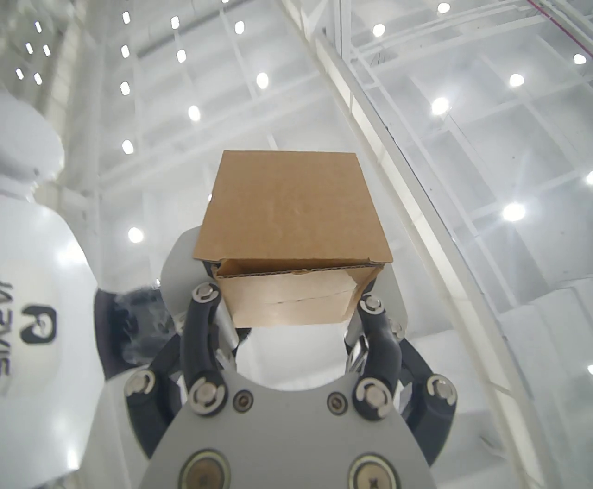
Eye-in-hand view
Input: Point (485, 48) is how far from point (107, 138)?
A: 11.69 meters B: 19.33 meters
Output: A
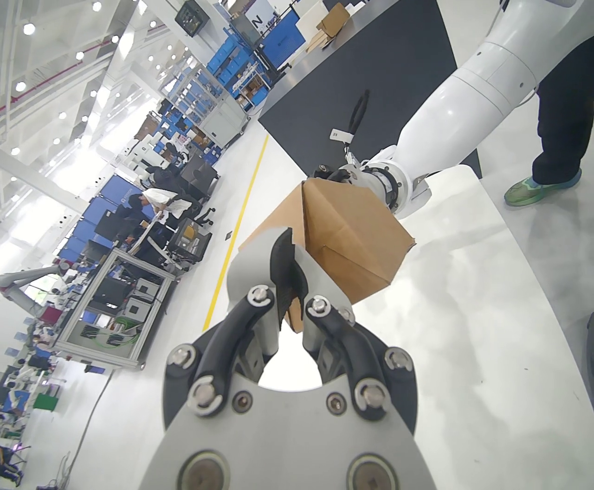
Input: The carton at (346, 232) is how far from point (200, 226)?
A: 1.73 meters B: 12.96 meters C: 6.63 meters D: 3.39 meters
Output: D
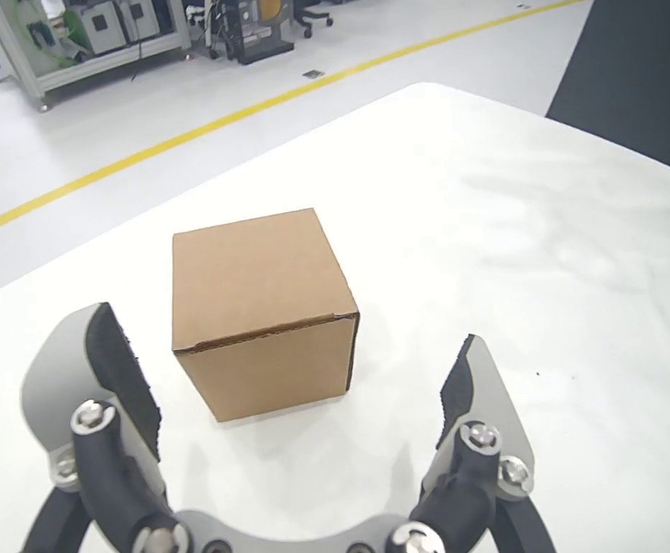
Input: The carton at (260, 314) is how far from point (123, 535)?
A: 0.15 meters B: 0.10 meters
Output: B
